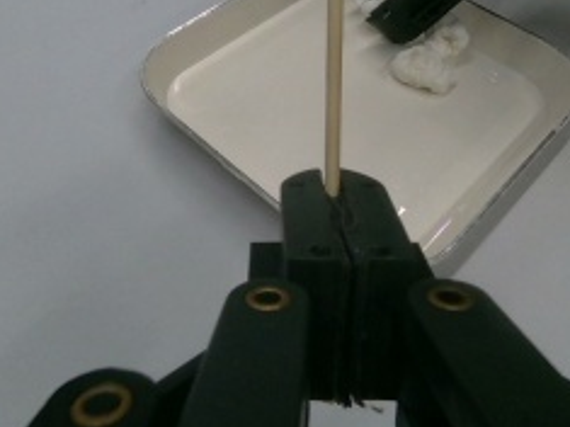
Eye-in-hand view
Camera-to-spot at pixel (202, 25) range?
23.4 cm or so.
Please determine how far apart the spot at pixel (168, 212) and the spot at pixel (246, 61) are.
Somewhere around 8.7 cm.
Tell me how far it is between the spot at pixel (202, 25) and the spot at pixel (563, 272).
Approximately 18.0 cm.
How far is the spot at pixel (134, 139) away from the spot at pixel (18, 137)?
It's about 4.9 cm.
depth of the spot at pixel (246, 61)
24.3 cm from the camera.
camera to the spot at pixel (563, 272) distance pls
It's roughly 19.2 cm from the lens.
Estimate depth: the spot at pixel (168, 212).
It's about 19.9 cm away.
How much distance separates the camera from the spot at pixel (18, 137)?
Somewhere near 21.5 cm.
